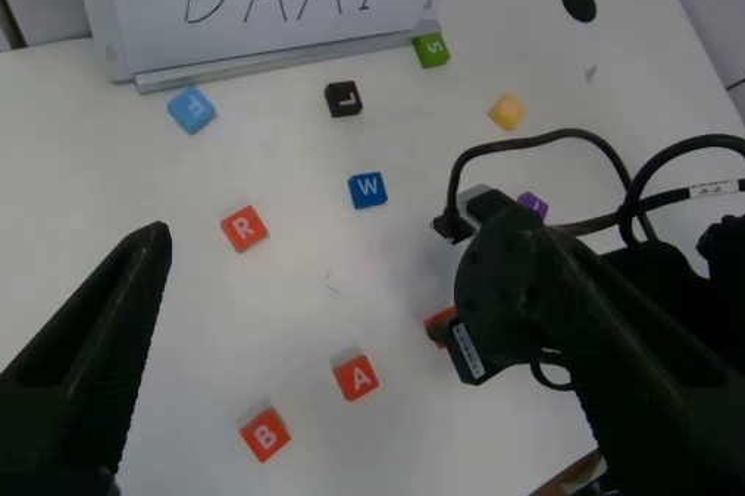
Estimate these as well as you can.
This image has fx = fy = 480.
- the light blue block aperture needed (centimeters): 3
- the light blue block camera distance (centimeters): 41
